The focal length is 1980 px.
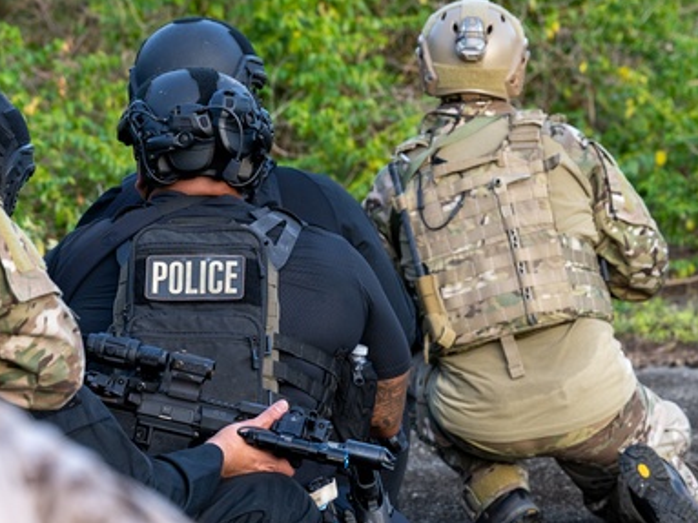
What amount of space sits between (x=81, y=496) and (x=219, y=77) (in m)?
3.68

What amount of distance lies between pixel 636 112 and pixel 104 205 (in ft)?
21.3

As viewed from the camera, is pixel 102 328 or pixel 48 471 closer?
pixel 48 471

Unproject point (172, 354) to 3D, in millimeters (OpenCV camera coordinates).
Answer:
(-423, 222, 4734)

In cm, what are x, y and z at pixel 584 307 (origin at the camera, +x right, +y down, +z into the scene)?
(75, 15, 647)

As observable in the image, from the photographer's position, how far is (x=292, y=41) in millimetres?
10662

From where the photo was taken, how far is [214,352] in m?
4.88

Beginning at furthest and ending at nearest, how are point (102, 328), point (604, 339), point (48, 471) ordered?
point (604, 339), point (102, 328), point (48, 471)

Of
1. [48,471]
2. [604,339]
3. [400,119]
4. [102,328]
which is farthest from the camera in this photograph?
[400,119]

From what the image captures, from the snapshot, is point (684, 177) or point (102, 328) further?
point (684, 177)

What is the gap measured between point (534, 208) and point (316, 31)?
14.2 ft

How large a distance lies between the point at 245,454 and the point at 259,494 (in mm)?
109

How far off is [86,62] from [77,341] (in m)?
6.82

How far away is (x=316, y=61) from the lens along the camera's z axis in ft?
34.6

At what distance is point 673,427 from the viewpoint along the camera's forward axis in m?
6.58

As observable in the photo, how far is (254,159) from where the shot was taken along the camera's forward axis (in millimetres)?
5115

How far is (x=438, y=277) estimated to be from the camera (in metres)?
6.55

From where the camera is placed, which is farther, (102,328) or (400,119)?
(400,119)

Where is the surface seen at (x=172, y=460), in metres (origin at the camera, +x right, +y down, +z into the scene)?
(-0.39, 0.44, 4.35)

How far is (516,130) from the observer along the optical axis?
660 centimetres

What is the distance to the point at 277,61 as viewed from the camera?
10.9 meters

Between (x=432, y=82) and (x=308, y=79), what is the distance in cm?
375

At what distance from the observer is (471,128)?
21.7 ft
